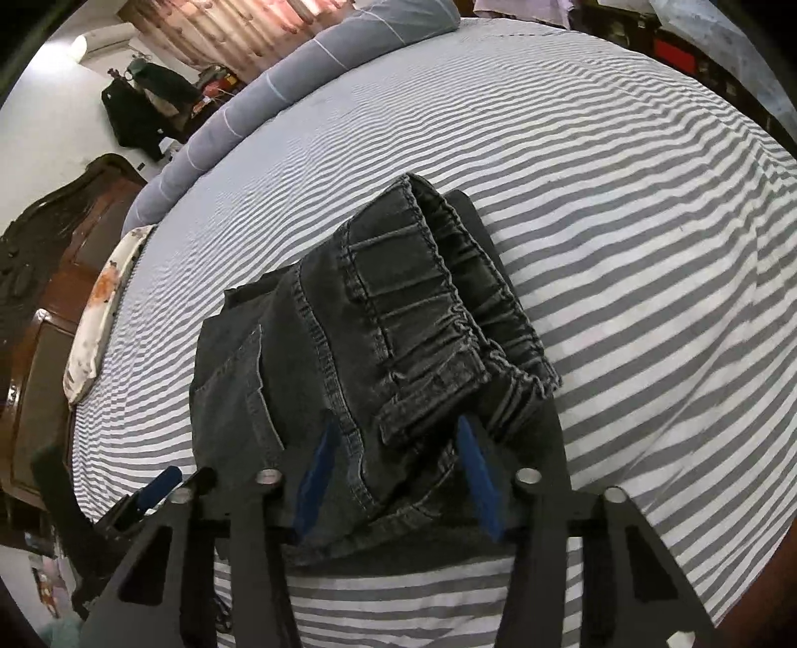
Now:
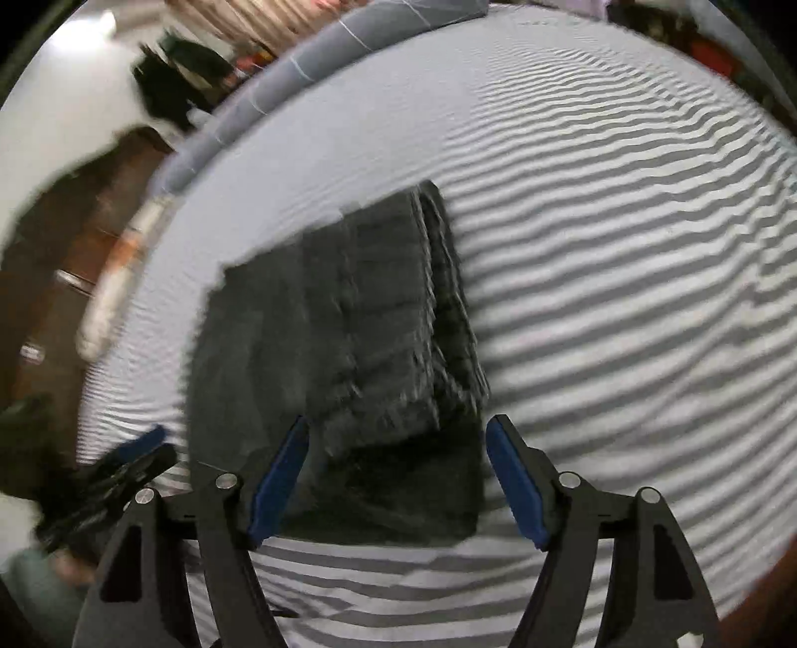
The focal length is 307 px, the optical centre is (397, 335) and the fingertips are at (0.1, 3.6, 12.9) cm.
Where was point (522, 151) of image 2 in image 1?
[539, 162]
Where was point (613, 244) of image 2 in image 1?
[640, 246]
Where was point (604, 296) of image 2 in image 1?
[642, 292]
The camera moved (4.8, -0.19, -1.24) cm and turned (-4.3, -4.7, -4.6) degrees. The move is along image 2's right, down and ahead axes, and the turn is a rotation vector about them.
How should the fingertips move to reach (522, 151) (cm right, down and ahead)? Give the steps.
Match in image 1: (539, 162)
Lens distortion: too large to triangulate
Depth: about 20.2 cm
Right of the camera: about 10.2 cm
Down from the camera: about -15.0 cm
Offset = (right, down, depth) - fingertips = (10.2, -15.0, 20.2) - (0.1, 3.6, 12.9) = (10.1, -18.6, 7.3) cm
Would closing now pinch that exact spot? no
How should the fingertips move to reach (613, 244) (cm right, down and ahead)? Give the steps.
Match in image 1: (640, 246)
Lens distortion: too large to triangulate
Depth: about 14.1 cm
Right of the camera: about 12.6 cm
Down from the camera: about -5.3 cm
Offset = (right, down, depth) - fingertips = (12.6, -5.3, 14.1) - (0.1, 3.6, 12.9) = (12.5, -8.9, 1.2) cm
Would closing now pinch that exact spot? no
